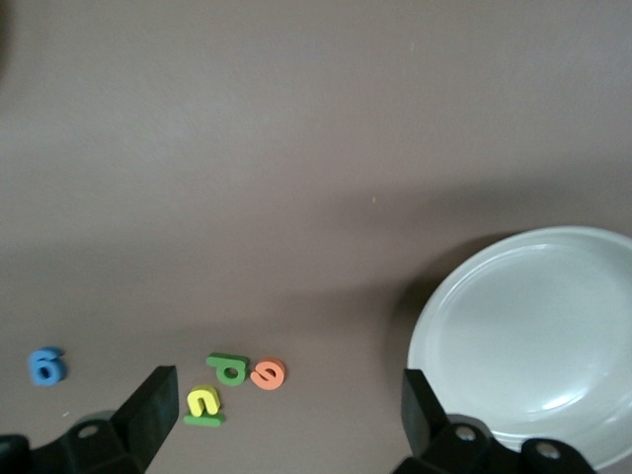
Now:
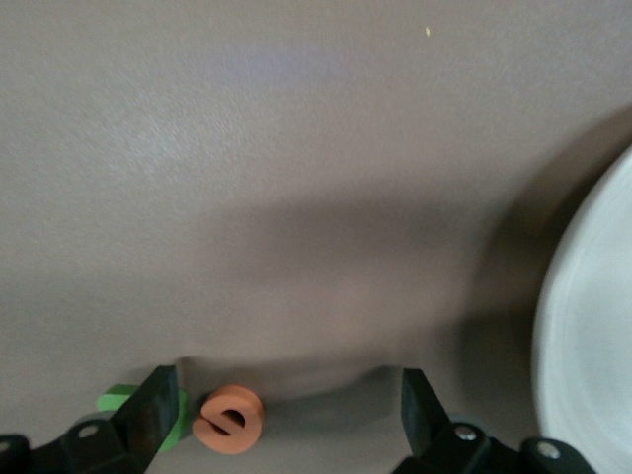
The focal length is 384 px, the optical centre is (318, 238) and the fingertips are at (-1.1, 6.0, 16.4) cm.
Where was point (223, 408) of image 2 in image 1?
[265, 368]
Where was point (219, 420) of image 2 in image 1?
[263, 373]
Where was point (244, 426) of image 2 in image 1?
[275, 376]
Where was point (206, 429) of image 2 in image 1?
[257, 377]
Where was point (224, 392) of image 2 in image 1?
[266, 360]
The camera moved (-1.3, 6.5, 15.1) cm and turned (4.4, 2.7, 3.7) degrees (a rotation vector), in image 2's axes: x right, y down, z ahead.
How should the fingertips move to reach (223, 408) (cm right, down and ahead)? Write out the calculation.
Match in image 1: (265, 368)
Lens distortion: small
Corrected for the turn = (265, 368) rotated by (-4.4, -2.7, -3.7) degrees = (254, 407)
Disparity in x = 254 - 223 = 31 px
Pixels from centre = 254 - 318 = -64 px
Depth = (focal length × move right - pixels from centre × move ahead) / disparity = (384 × (-1.3) - (-64) × 15.1) / 31 = (-499.2 - (-966.4)) / 31 = 467.2 / 31 = 15.1 cm
Right of the camera = (x - centre x) × depth / focal length = (223 - 318) × 15.1 / 384 = -3.7 cm
Down from the camera = (y - centre y) × depth / focal length = (408 - 238) × 15.1 / 384 = 6.7 cm
From the fingertips = (right, down, depth) - fingertips = (-3.7, 6.7, 15.1) - (-1.1, 6.0, 16.4) = (-2.6, 0.7, -1.3) cm
Between the fingers? maybe
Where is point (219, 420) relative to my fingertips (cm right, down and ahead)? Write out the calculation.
Match in image 1: (263, 373)
Lens distortion: small
Corrected for the turn = (263, 373) rotated by (-4.4, -2.7, -3.7) degrees = (253, 412)
Disparity in x = 253 - 219 = 34 px
Pixels from centre = 253 - 318 = -65 px
Depth = (focal length × move right - pixels from centre × move ahead) / disparity = (384 × (-1.3) - (-65) × 15.1) / 34 = (-499.2 - (-981.5)) / 34 = 482.3 / 34 = 14.2 cm
Right of the camera = (x - centre x) × depth / focal length = (219 - 318) × 14.2 / 384 = -3.7 cm
Down from the camera = (y - centre y) × depth / focal length = (420 - 238) × 14.2 / 384 = 6.7 cm
From the fingertips = (right, down, depth) - fingertips = (-3.7, 6.7, 14.2) - (-1.1, 6.0, 16.4) = (-2.6, 0.7, -2.2) cm
Between the fingers? maybe
